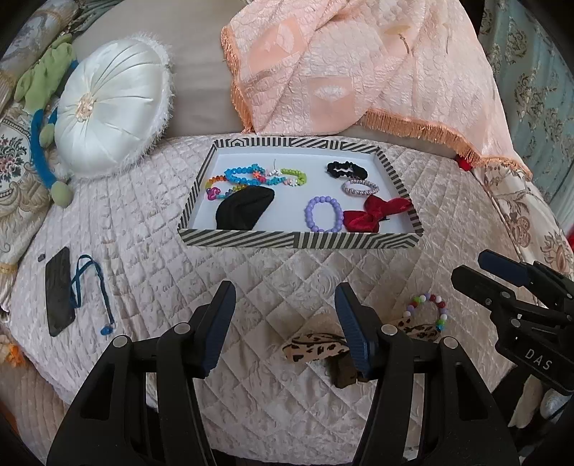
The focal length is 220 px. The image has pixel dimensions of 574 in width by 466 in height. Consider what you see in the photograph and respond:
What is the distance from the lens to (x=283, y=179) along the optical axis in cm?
35.7

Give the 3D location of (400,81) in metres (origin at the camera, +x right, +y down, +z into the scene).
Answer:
(0.264, -0.350, 0.361)

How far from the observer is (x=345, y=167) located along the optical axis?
38.9 centimetres

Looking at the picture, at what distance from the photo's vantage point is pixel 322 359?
0.647 ft

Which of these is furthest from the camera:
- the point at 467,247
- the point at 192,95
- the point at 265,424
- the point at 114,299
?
the point at 192,95

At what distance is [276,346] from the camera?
0.206m

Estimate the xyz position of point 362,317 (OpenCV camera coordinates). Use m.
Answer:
(0.033, 0.035, 0.085)

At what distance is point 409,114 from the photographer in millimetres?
410

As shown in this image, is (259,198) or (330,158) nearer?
(259,198)

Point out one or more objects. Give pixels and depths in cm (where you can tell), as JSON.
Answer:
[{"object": "silvery band", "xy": [360, 188]}, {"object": "black scrunchie", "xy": [347, 169], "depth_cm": 39.2}, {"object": "red bow", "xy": [377, 213], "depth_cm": 29.8}, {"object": "black pouch", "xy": [246, 211], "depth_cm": 27.9}, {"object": "purple bead bracelet", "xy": [324, 213]}, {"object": "dark phone", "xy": [59, 290]}]

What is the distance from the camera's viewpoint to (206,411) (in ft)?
0.535

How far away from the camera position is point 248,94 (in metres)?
0.418

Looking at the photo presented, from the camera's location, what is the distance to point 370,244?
278 mm

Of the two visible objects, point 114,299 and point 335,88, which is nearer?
point 114,299

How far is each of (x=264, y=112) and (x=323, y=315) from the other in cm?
43.1

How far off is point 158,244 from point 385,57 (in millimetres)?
574

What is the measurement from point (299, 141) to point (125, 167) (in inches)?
15.25

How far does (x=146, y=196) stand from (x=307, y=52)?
0.451 metres
